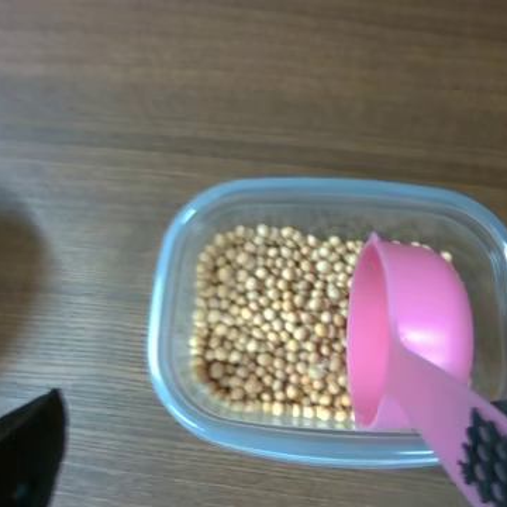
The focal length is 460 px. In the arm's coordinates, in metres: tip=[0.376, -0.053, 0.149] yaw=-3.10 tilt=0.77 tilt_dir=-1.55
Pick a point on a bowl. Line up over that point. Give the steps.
Bowl: pixel (348, 209)
Spot straight below the gripper: (276, 416)
Gap right in the image: about 0.033 m
Gap up in the image: about 0.094 m
Image right, in the arm's axes = (cos(yaw), sin(yaw)) = (cos(-3.10), sin(-3.10)) = (-0.999, -0.042)
Image up, in the arm's axes = (-sin(yaw), cos(yaw)) = (0.042, -0.999)
Move = gap right * image right + gap up * image up = 0.033 * (-0.999, -0.042) + 0.094 * (0.042, -0.999) = (-0.029, -0.095) m
Goal = tip + move = (0.376, -0.053) + (-0.029, -0.095) = (0.347, -0.148) m
Distance to move = sqrt((-0.029)^2 + (-0.095)^2) = 0.099 m
Lined up before the move (within 0.02 m)? 0.099 >= 0.02, so no
